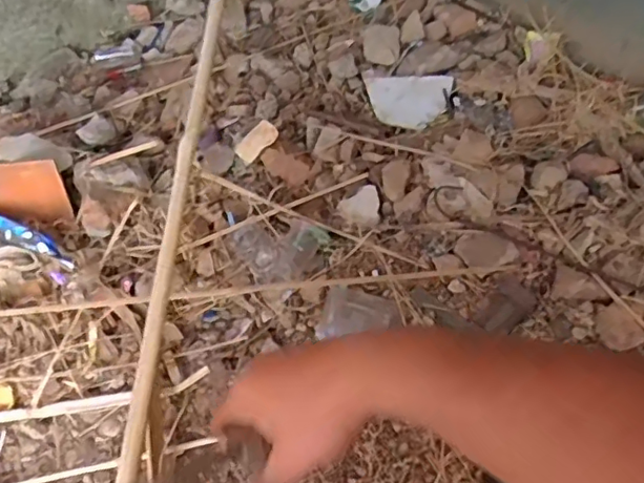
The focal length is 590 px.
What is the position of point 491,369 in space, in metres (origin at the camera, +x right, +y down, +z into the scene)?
(0.090, 0.068, 0.311)

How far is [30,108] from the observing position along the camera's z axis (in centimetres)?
119.4

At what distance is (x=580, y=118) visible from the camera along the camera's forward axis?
100.4cm

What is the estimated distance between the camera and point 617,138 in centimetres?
96.9

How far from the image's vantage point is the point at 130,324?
2.953 ft

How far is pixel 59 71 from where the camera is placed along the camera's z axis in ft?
4.138

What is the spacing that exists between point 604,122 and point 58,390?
0.968 meters

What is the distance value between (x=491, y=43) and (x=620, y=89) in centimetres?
27.6

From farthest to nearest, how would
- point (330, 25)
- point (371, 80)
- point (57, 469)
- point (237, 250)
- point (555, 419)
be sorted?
1. point (330, 25)
2. point (371, 80)
3. point (237, 250)
4. point (57, 469)
5. point (555, 419)

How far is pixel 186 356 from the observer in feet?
2.923

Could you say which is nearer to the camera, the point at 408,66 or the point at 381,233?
the point at 381,233

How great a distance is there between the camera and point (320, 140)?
40.67 inches

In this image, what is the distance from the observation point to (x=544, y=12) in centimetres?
111.4

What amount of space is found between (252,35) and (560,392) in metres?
1.119

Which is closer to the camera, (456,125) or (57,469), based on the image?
(57,469)

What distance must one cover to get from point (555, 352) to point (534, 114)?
2.791 ft

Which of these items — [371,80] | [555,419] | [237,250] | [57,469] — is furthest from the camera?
[371,80]

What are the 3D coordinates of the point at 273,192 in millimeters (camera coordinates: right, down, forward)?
(-80, -82, 994)

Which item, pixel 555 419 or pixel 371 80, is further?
pixel 371 80

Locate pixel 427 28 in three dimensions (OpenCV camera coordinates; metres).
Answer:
(0.216, -0.438, 1.205)

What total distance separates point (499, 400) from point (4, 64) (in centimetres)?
129.6

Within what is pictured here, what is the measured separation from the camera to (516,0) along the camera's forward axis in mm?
1172

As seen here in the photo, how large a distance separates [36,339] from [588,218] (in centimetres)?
84.9
